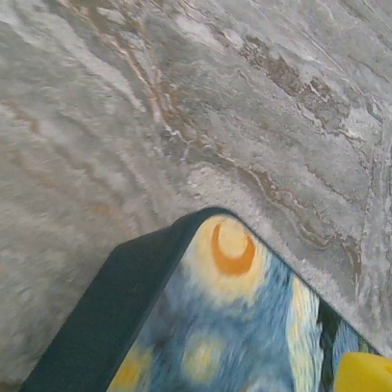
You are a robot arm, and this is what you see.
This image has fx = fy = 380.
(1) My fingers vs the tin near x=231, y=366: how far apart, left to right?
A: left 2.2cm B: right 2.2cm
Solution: B
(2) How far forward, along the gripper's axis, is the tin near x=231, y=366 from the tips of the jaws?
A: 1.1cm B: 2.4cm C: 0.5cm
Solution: B
